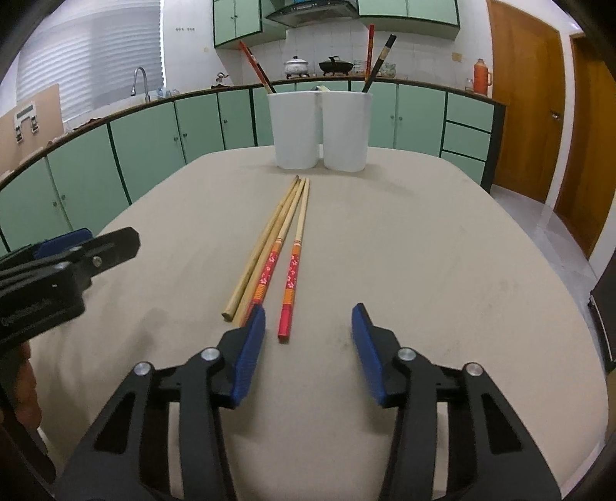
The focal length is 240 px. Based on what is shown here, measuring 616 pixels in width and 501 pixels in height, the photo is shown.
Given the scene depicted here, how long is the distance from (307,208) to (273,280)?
0.355ft

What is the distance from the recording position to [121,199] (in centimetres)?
107.9

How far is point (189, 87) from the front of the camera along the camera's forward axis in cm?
165.2

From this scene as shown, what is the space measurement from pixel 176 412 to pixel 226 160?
17.42 inches

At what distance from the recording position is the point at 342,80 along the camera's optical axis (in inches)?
56.93

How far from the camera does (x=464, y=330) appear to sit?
11.9 centimetres

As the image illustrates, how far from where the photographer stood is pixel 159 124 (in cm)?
111.8

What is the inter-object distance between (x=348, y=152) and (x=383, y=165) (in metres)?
0.078

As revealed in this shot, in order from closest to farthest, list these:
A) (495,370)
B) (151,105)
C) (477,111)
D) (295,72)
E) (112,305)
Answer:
1. (495,370)
2. (112,305)
3. (151,105)
4. (477,111)
5. (295,72)

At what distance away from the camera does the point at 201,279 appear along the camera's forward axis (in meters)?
0.165

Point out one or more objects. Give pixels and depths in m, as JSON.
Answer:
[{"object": "white two-compartment holder", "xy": [345, 131], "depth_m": 0.300}]

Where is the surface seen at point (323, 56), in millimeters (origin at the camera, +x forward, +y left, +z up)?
(1751, -147, 1939)

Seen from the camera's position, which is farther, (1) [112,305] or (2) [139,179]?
(2) [139,179]

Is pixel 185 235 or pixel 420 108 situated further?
pixel 420 108

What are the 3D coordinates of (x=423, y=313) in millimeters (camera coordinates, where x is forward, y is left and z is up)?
(133, -72, -39)

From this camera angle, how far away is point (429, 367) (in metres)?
0.068

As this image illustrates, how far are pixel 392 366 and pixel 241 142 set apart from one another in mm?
2215

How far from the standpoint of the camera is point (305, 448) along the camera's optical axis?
7.7cm
